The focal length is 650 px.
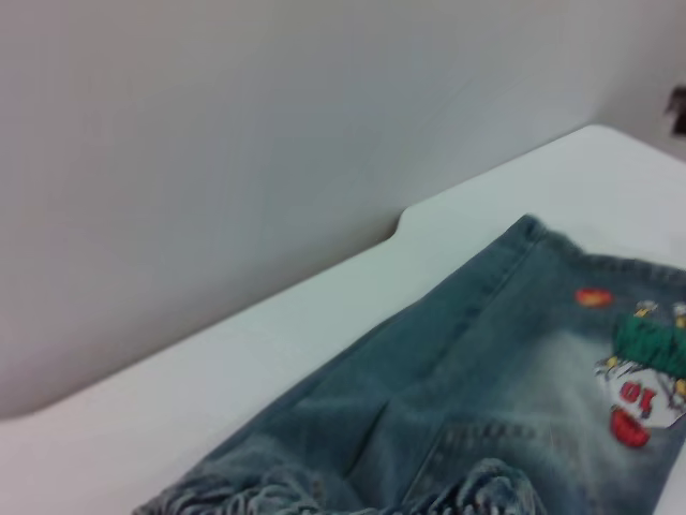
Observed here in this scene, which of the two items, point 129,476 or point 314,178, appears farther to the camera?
point 314,178

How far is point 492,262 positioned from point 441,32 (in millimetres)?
186

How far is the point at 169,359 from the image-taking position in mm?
412

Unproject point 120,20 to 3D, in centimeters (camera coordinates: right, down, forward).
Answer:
(-9.9, -11.0, 30.4)

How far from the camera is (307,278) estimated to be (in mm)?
541

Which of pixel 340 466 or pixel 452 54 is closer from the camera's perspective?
pixel 340 466

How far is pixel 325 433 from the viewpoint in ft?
1.20

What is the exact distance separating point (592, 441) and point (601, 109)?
543 millimetres

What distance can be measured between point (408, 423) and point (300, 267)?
0.18 m

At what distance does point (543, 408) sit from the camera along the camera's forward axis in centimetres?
40.9

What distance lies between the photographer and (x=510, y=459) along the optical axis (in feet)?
1.22

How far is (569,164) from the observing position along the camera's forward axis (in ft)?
2.37

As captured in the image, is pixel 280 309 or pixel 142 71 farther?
pixel 280 309

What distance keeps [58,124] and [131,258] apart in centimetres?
10.1

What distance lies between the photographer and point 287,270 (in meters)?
0.52

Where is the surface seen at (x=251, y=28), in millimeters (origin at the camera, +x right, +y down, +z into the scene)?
(-46, -126, 357)

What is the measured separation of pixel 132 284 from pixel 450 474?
218mm

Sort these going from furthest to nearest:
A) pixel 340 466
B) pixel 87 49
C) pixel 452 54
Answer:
pixel 452 54 > pixel 340 466 > pixel 87 49

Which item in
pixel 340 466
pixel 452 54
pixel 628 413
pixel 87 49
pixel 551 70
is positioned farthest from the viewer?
pixel 551 70

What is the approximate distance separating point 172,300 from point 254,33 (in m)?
0.18

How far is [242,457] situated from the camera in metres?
0.33

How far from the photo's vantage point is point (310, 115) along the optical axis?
430 millimetres

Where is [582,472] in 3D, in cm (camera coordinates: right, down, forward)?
(14.1, 12.1, 37.6)
